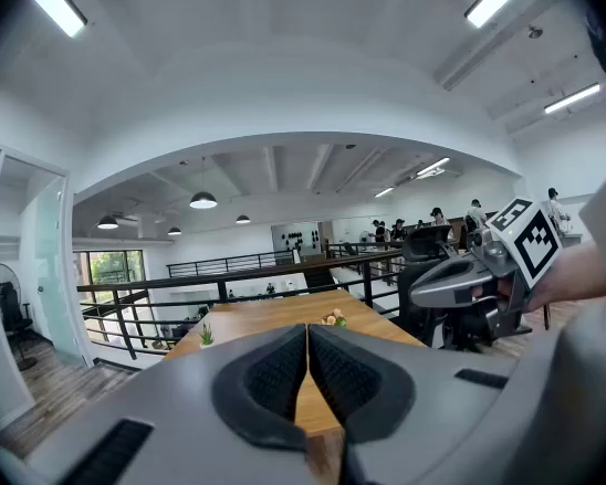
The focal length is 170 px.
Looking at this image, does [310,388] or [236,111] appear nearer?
[310,388]

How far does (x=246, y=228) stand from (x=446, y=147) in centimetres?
593.9

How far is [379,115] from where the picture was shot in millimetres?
1430

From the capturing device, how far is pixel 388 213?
18.963ft

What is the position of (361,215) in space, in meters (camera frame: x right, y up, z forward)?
(2.154, 0.991, 5.964)

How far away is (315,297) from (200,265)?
6106 millimetres

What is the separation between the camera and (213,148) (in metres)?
1.332

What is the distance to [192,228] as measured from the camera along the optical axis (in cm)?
547.2

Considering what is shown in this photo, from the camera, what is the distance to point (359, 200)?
19.166ft

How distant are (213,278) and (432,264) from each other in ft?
4.812

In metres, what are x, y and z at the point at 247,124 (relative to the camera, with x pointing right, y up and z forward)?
(-0.498, 1.060, 1.271)

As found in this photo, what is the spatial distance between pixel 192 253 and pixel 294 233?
13.037 ft

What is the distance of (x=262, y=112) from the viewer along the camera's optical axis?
1.286m

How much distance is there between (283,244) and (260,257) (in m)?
1.014

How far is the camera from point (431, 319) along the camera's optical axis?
0.691 meters

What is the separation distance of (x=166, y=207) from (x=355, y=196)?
6.398 meters

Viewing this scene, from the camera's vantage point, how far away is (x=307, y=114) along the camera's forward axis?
1.335m

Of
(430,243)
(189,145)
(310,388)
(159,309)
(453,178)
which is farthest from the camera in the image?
(159,309)

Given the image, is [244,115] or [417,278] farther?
[244,115]

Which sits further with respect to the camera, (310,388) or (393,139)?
(393,139)

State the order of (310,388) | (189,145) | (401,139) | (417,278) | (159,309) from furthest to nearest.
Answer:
(159,309), (401,139), (189,145), (417,278), (310,388)

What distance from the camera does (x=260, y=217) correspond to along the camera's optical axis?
5792 millimetres

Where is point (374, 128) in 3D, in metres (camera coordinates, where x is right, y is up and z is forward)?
(0.715, 1.150, 1.415)
